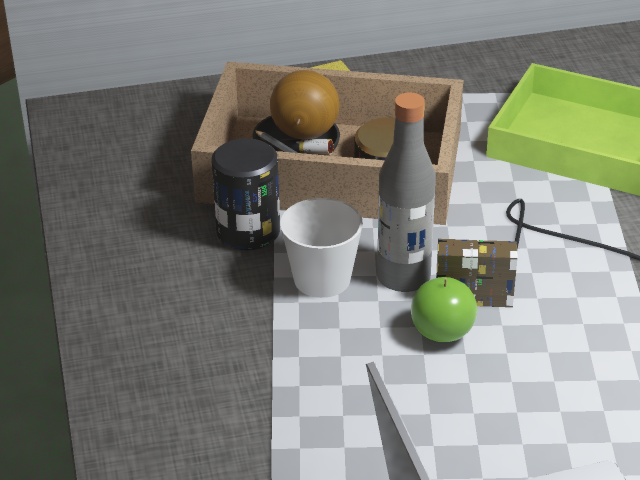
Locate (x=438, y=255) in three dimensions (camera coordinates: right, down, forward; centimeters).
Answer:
(12.6, 1.6, 154.6)

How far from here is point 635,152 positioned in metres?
1.807

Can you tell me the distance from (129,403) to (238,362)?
0.404ft

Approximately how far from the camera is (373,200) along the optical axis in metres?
1.695

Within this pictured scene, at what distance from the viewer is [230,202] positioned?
1.624 meters

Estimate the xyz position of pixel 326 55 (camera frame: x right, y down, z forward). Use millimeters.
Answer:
(10, -278, 2194)

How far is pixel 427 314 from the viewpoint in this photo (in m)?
1.505

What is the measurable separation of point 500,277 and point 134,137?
1.795 ft

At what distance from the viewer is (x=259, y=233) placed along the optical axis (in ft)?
5.415

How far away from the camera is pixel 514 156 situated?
1.788 m

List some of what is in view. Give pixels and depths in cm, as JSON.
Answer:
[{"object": "can", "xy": [246, 193], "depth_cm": 161.2}]

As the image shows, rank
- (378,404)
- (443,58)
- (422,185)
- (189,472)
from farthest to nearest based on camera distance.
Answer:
1. (443,58)
2. (422,185)
3. (189,472)
4. (378,404)

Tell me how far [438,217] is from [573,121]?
0.280 meters

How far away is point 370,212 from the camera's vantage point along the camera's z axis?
170.6cm

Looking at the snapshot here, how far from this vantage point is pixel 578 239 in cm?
166.9

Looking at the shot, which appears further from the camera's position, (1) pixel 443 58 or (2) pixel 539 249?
(1) pixel 443 58

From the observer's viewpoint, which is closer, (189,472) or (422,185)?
(189,472)

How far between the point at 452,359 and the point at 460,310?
0.056m
